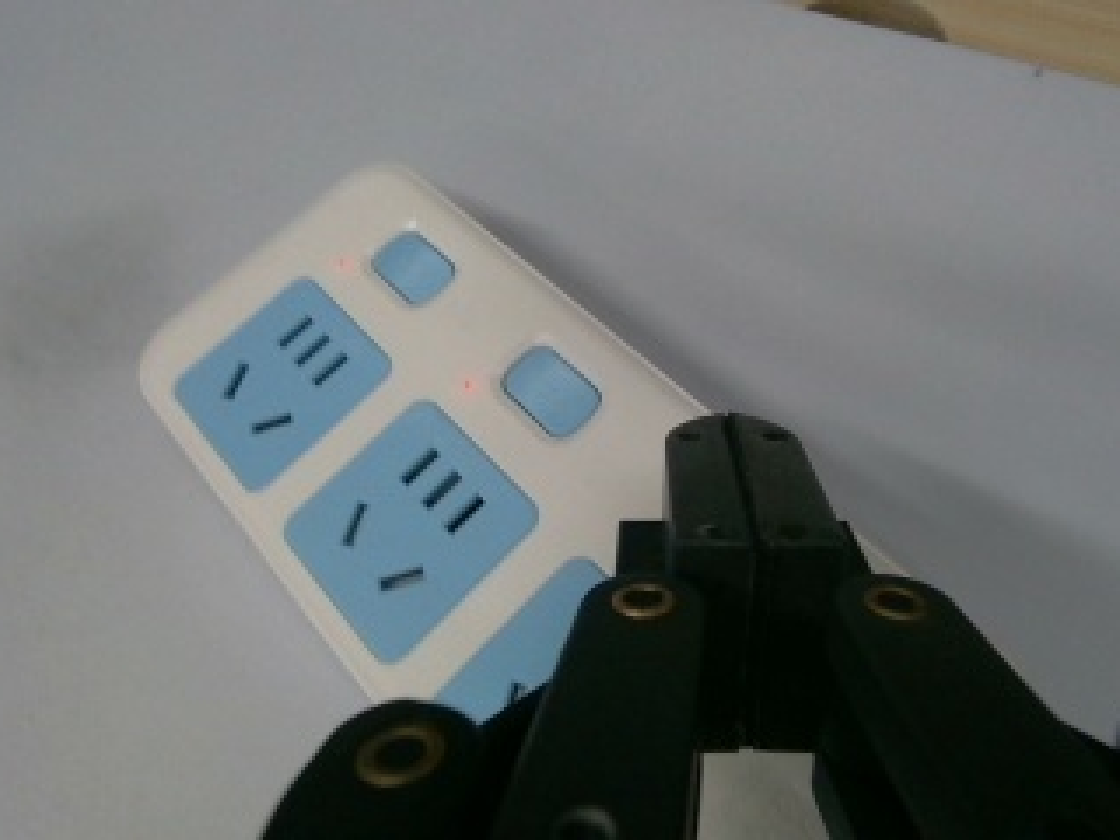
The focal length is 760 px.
What width must the gripper clear to close on the blue switch button seen at <547, 386> (cm)? Roughly is fine. Number only. Answer: 1
